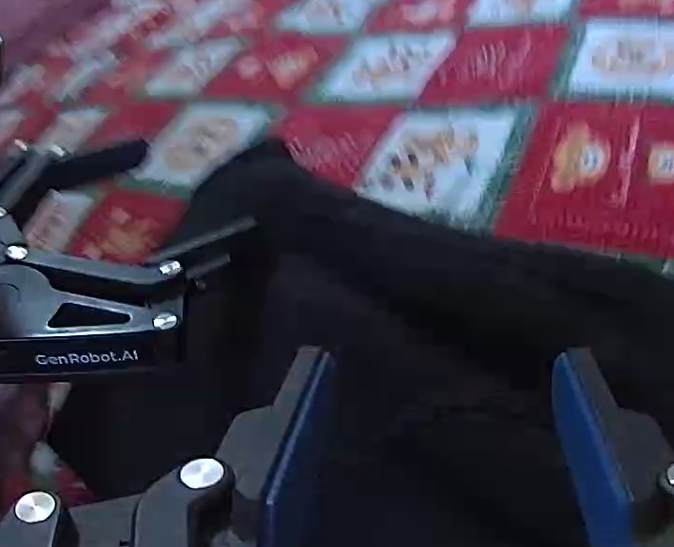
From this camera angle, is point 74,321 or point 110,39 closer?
point 74,321

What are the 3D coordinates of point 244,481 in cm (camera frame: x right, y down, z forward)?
(-1.4, 3.0, 8.2)

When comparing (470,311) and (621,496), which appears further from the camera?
(470,311)

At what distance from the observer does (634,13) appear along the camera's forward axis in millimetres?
319

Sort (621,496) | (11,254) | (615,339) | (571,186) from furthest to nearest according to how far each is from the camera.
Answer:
1. (571,186)
2. (11,254)
3. (615,339)
4. (621,496)

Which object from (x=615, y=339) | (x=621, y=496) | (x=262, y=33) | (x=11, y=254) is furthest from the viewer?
(x=262, y=33)

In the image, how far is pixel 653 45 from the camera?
0.29 m

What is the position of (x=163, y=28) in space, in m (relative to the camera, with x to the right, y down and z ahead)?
(-0.203, -0.265, 0.601)

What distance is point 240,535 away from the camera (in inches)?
2.94

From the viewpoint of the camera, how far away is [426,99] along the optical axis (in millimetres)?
335

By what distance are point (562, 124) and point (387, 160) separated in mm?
93

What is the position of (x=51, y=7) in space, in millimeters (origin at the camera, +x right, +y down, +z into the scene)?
(-466, -395, 780)

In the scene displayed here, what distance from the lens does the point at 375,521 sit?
0.548 feet

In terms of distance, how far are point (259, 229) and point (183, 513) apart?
171 mm

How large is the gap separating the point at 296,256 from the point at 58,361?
101mm

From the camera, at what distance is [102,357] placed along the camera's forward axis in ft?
0.56

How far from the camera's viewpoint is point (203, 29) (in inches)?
21.40

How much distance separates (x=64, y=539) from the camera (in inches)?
2.77

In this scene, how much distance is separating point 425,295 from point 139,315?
0.308ft

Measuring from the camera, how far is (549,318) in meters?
0.17

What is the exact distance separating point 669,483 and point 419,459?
108mm

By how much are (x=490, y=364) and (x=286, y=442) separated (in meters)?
0.11

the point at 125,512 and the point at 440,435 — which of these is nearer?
the point at 125,512
